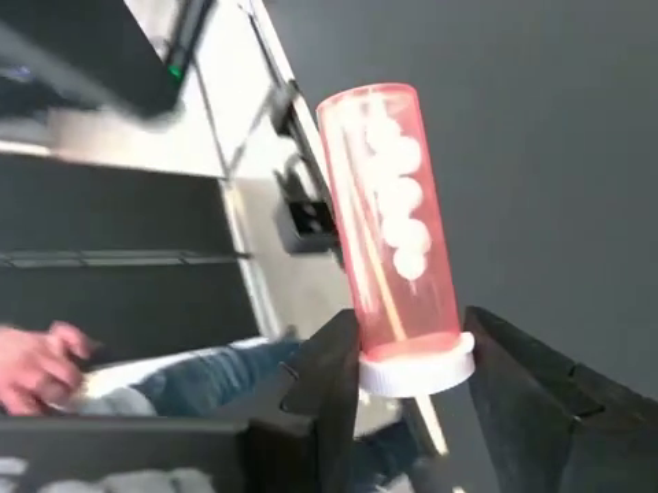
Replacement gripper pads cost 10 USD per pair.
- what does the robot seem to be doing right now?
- It seems to be picking up or moving a container held in its gripper.
- Can you tell if the red medicine bottle at (387, 234) is closer to the camera than the point at (203, 129)? Yes or no?
- yes
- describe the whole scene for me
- Black gripper fingers hold a translucent reddish container with a white cap and pale round things visible in it, in front of a plain dark grey surface. The background on the left is blurry, with dark equipment, pale panels and part of a person's hand. Something blue that looks like denim is near the bottom left.
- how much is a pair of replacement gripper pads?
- 10 USD
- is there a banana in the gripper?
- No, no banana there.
